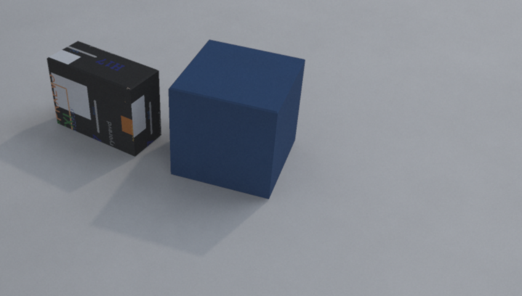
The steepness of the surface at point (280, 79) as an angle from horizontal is 0°.
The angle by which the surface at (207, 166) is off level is 90°.
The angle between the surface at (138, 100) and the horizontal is 90°.
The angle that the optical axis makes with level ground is 37°.
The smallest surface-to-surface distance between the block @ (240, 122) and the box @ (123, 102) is 2.0 centimeters.
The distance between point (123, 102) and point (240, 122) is 7.0 centimeters.
